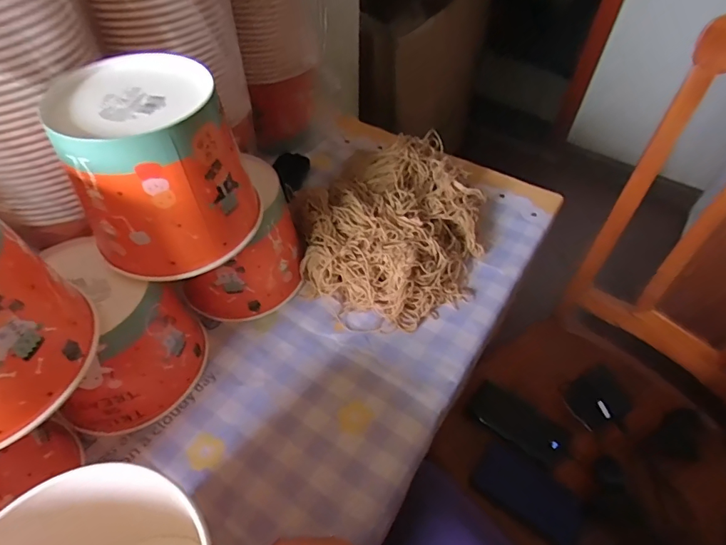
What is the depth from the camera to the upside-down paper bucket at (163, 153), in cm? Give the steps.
Edges: (111, 56), (196, 275)
True size parallel to the image plane: about 20.7 cm
Size in the image = sqrt((196 - 111)^2 + (275 - 56)^2) = 235 px
Focal length: about 460 px
Depth = focal length * true size / size in the image = 460 * 20.7 / 235 = 40.5 cm
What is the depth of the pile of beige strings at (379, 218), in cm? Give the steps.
Edges: (404, 135), (404, 331)
True size parallel to the image plane: about 25.8 cm
Size in the image = 331 - 135 = 196 px
Depth = focal length * true size / size in the image = 460 * 25.8 / 196 = 60.6 cm
